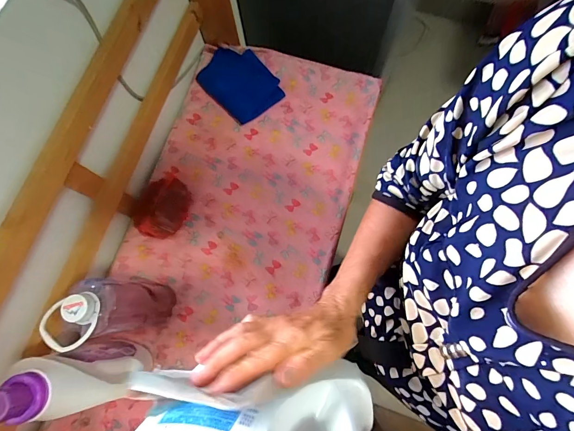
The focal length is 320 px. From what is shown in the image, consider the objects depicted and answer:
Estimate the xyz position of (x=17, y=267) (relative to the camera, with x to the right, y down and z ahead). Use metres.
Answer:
(-0.415, 0.079, 0.497)

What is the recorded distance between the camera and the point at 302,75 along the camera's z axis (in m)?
0.856

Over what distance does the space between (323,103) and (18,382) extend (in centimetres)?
80.4

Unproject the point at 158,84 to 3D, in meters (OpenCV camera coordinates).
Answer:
(-0.335, -0.341, 0.841)

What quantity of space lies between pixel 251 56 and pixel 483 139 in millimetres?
749

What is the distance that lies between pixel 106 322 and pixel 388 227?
438 millimetres

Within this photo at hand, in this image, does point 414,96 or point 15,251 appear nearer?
point 15,251

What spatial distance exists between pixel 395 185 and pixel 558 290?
0.678 ft

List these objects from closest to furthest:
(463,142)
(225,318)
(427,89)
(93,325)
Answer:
(463,142)
(93,325)
(225,318)
(427,89)

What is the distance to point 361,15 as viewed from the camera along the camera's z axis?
0.884 m

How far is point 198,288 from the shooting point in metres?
0.735

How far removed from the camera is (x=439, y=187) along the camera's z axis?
329mm

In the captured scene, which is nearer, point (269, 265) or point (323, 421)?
point (323, 421)

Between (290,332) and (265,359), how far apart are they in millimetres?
32

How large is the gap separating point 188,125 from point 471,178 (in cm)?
71.2

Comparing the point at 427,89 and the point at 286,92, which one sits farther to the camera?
the point at 427,89

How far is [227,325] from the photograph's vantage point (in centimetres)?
68.5

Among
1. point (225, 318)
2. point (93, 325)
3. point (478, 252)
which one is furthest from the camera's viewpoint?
point (225, 318)

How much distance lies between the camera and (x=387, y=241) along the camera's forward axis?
367mm

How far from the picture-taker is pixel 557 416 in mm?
208

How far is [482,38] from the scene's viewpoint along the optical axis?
56.48 inches

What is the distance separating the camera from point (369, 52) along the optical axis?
1.050 m

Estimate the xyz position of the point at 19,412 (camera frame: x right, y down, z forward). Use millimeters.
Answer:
(-358, 263, 432)
